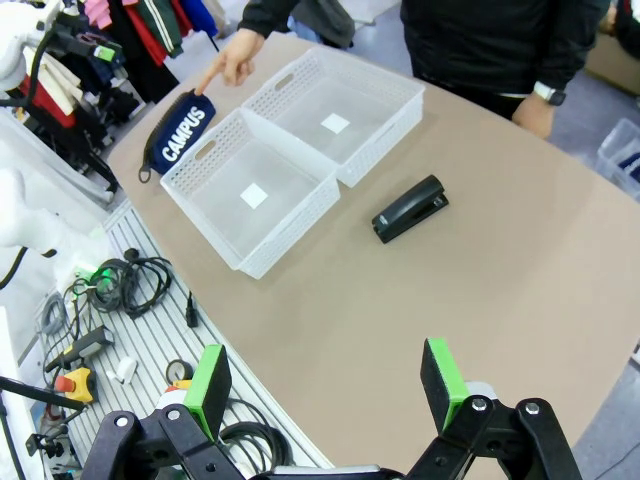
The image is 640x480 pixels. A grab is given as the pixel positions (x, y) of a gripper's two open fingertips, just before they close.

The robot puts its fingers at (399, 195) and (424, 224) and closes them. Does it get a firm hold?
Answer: Yes

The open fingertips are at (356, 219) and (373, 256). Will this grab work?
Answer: No

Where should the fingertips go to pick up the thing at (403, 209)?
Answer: [[395, 196], [425, 226]]

